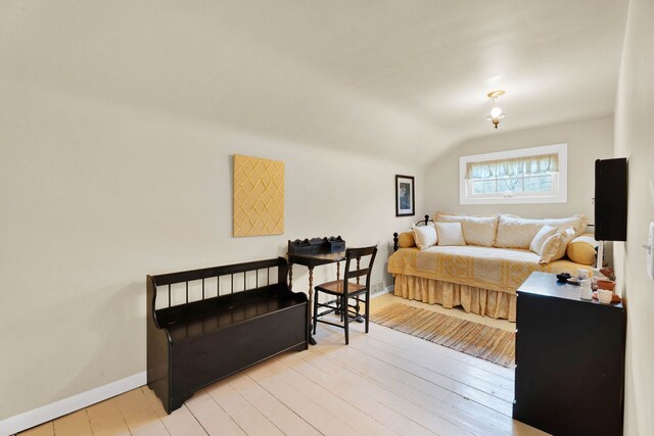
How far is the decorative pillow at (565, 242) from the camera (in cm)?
331.6
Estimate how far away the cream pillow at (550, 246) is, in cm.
324.6
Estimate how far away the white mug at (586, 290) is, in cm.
164.0
